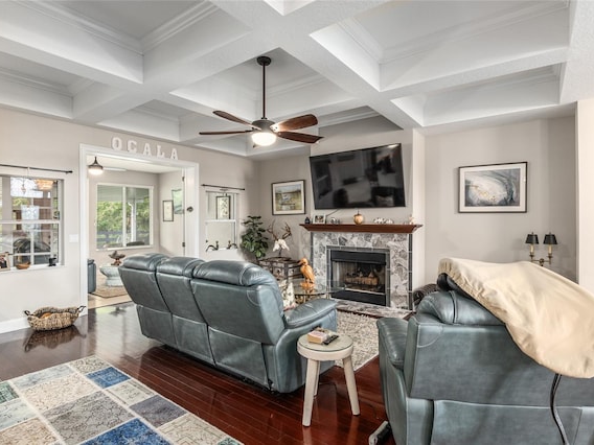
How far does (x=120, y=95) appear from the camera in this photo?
12.9 ft

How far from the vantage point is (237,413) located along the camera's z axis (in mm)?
2426

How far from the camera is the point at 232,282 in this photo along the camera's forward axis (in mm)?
2471

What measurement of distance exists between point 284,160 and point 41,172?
428cm

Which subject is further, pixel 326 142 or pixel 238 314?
pixel 326 142

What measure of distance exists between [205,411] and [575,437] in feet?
7.35

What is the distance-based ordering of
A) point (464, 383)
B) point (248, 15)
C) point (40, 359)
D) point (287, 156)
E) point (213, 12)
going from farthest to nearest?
point (287, 156), point (40, 359), point (213, 12), point (248, 15), point (464, 383)

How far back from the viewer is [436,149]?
17.4 ft

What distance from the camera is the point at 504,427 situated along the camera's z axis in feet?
5.24

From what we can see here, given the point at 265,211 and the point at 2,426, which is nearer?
the point at 2,426

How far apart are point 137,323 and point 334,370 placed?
114 inches

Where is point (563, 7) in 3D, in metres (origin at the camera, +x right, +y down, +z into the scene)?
(2.19, -1.77, 2.64)

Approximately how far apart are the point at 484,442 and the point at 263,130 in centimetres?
318

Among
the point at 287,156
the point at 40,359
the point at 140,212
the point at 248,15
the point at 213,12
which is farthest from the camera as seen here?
the point at 140,212

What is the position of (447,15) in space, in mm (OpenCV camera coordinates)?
(1349, -1861, 2926)

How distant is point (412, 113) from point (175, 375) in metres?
4.23

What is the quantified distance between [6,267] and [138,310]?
2.23 metres

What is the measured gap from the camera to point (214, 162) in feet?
22.7

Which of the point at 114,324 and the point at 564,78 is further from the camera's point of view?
the point at 114,324

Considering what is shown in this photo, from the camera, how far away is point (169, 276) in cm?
299

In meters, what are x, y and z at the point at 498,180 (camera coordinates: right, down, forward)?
(2.94, -0.62, 4.73)

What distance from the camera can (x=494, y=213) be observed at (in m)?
4.78

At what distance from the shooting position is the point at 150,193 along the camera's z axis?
9.87 m
